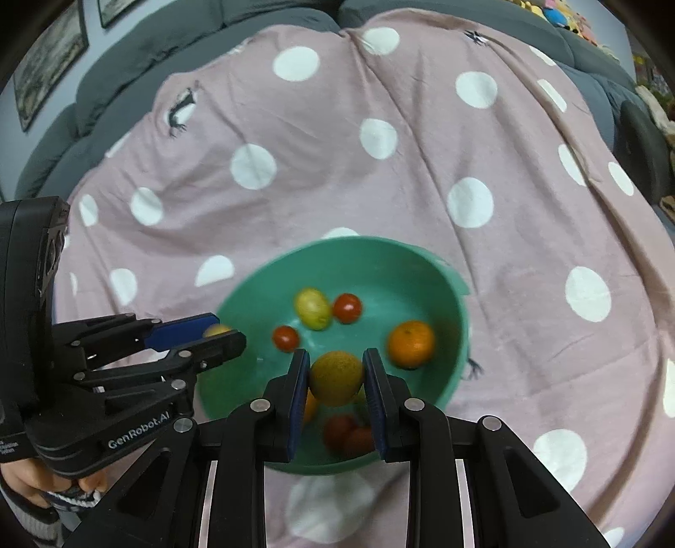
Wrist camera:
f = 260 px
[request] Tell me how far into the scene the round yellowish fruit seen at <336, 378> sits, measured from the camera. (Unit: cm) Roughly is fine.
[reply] 11
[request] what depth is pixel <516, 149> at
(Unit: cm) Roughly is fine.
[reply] 25
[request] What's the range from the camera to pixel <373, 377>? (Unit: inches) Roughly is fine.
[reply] 4
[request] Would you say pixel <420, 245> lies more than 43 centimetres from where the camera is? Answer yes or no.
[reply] No
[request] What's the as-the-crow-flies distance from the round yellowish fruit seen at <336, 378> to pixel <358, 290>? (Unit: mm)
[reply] 168
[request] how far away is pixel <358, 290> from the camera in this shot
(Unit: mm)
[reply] 268
